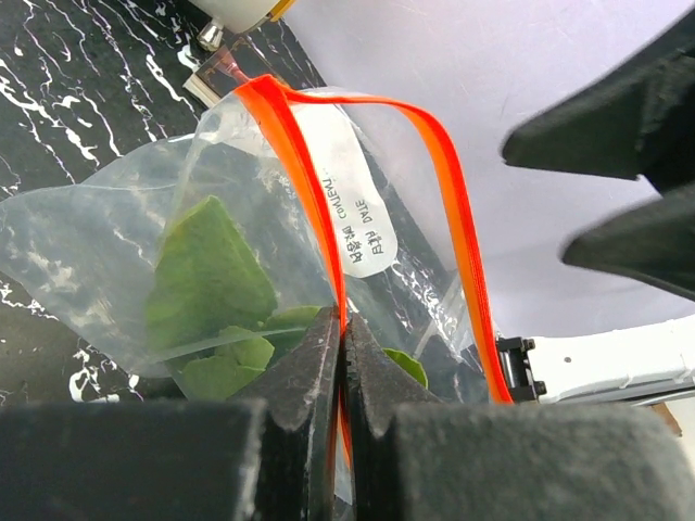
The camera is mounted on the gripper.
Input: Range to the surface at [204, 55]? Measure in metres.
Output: 0.524m
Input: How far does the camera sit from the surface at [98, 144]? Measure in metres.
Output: 0.385m
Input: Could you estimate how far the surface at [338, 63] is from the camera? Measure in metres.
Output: 0.730m
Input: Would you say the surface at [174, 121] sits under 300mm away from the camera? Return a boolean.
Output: false
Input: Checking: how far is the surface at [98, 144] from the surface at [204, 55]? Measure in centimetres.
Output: 19.8cm
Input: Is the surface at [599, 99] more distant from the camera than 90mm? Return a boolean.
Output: true
